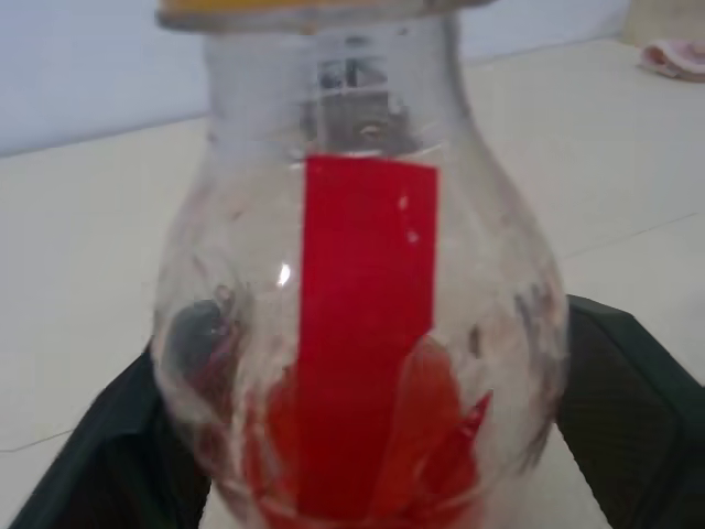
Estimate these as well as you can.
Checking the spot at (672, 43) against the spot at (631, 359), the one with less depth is the spot at (631, 359).
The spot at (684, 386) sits 6 cm from the camera.
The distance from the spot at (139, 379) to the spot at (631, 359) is 8 cm.
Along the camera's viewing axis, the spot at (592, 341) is 7 cm out.
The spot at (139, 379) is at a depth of 7 cm.
